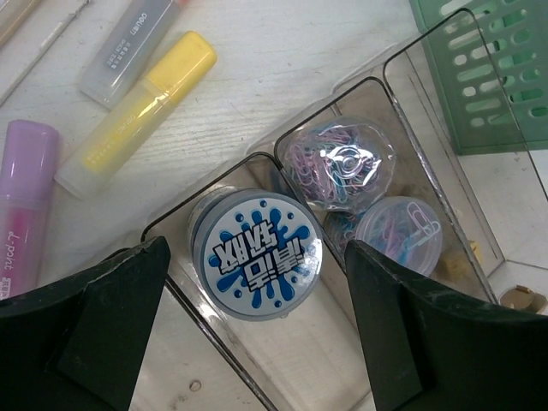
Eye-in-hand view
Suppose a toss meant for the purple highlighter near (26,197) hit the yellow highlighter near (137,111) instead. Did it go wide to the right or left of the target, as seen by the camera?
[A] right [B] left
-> A
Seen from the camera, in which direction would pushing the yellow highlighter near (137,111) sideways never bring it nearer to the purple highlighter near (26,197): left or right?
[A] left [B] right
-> B
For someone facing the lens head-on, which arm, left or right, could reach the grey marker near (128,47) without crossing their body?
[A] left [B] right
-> B
